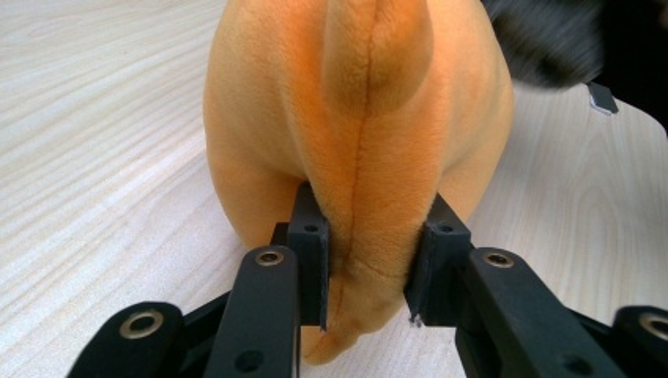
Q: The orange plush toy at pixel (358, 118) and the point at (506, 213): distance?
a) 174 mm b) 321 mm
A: a)
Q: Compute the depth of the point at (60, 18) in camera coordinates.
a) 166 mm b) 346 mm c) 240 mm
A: c)
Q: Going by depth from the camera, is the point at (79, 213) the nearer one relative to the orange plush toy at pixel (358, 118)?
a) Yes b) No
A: b)
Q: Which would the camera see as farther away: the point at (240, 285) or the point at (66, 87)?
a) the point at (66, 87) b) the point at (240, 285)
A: a)
